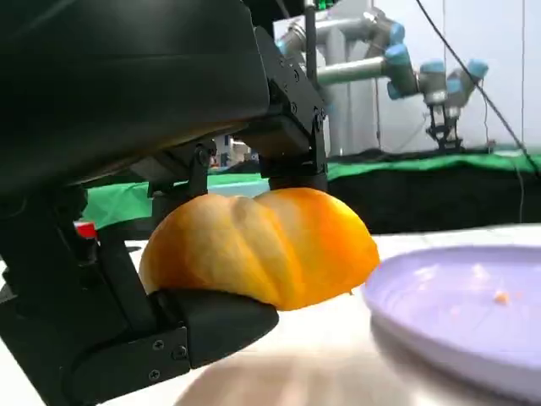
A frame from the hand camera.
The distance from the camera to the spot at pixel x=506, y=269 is 264 mm.
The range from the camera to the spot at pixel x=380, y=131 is 1827 mm.
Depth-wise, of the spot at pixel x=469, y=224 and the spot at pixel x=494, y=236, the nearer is the spot at pixel x=494, y=236.
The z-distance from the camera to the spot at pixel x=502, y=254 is 273 mm.
